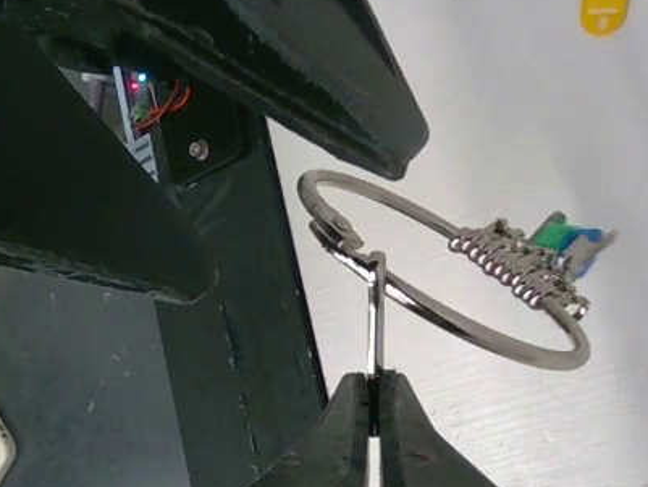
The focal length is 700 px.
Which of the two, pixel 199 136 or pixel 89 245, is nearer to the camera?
pixel 89 245

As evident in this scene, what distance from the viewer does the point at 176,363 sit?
20.13 inches

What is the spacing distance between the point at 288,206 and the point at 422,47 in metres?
0.130

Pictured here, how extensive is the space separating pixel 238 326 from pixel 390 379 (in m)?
0.353

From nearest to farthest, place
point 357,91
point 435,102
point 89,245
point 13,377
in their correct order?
point 357,91
point 89,245
point 435,102
point 13,377

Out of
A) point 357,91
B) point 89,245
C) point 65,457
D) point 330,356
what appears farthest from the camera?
point 65,457

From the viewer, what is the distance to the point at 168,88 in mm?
522

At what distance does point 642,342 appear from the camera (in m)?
0.324

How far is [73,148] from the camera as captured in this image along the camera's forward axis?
0.150 m

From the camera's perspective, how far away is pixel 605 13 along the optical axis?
346 millimetres

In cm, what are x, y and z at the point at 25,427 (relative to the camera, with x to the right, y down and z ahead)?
(-26.0, 16.2, 61.8)

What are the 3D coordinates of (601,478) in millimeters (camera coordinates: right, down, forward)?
(139, 117, 329)

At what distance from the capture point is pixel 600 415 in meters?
0.332

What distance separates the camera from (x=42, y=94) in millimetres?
151

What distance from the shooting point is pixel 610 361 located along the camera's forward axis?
1.089 feet

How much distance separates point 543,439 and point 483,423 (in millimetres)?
34

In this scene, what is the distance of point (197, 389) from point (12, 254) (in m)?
0.381

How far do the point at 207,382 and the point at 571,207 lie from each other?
276mm

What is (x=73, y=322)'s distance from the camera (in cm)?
58.5

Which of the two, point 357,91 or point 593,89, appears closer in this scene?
point 357,91

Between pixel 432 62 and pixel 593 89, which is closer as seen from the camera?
pixel 593 89

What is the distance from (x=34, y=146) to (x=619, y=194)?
11.04 inches

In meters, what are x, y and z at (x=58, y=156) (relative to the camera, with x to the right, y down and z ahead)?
(-0.053, -0.017, 0.146)
